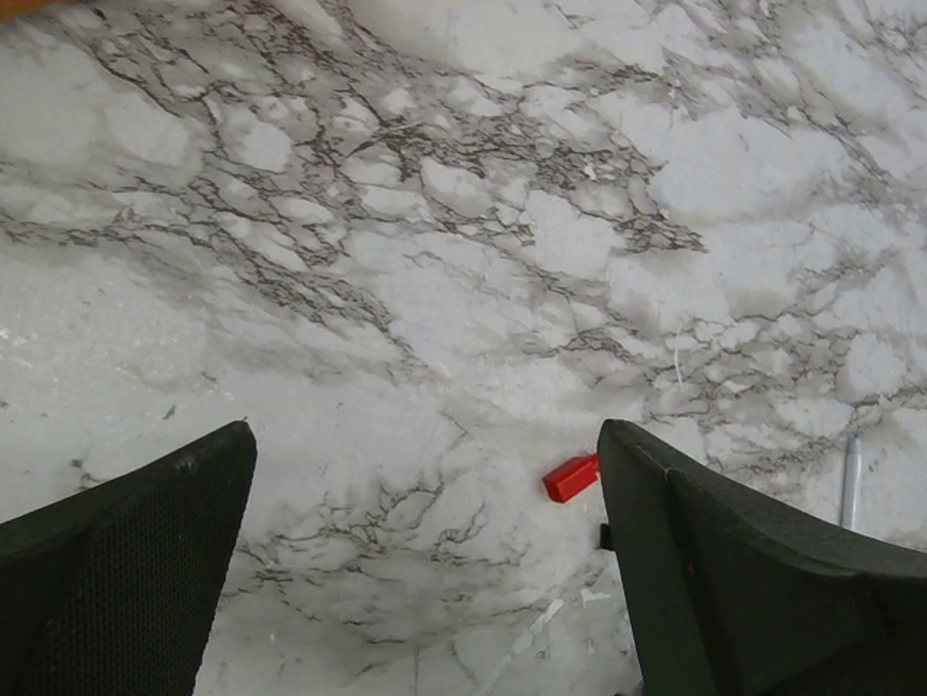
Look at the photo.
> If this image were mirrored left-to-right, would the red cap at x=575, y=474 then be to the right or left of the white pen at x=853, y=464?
Right
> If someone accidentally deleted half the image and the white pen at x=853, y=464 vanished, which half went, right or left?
Right
